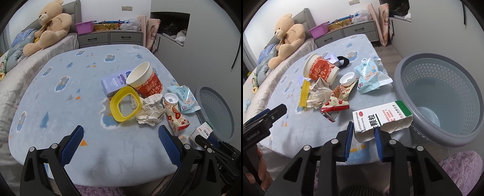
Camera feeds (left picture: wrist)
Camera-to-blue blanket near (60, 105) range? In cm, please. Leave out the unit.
22.7
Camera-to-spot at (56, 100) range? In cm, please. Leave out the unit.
24.0
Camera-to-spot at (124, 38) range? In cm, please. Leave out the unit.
107.4
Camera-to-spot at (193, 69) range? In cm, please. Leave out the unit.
53.2
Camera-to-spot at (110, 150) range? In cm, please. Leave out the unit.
16.5
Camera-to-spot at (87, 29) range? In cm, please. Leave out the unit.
89.6
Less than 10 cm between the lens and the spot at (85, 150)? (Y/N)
N
